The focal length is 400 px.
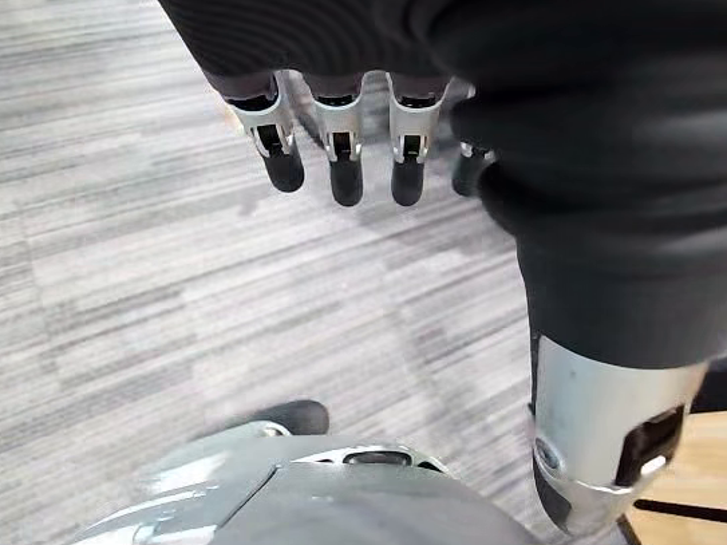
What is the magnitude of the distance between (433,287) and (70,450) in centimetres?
55.3

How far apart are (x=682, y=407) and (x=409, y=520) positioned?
0.093 m

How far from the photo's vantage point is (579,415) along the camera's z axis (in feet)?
0.272

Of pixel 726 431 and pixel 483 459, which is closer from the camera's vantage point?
pixel 726 431

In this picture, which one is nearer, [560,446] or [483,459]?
[560,446]

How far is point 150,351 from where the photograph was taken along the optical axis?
583 mm

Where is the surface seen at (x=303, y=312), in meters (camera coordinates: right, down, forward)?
(-0.093, 0.064, 0.634)

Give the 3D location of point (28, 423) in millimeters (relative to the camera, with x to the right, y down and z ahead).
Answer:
(-426, 194, 530)

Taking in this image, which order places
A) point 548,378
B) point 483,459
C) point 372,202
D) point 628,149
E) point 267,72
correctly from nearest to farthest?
point 628,149, point 548,378, point 267,72, point 483,459, point 372,202

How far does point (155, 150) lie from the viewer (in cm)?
73.3

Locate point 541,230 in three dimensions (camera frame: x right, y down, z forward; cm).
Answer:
(2.9, -0.7, 6.4)

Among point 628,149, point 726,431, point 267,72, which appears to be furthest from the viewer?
point 726,431

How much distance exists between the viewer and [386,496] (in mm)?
150

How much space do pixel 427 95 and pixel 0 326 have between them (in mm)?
694

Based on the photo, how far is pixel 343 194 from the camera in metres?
0.204

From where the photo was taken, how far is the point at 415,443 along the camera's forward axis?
1.874 feet

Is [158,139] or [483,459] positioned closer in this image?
[483,459]

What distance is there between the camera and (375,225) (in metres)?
0.717

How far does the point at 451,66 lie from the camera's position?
0.066 metres

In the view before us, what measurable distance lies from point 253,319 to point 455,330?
1.055 ft

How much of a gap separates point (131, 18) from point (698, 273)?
1.068 metres

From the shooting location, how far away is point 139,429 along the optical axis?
538mm

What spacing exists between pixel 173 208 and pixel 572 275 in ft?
2.341
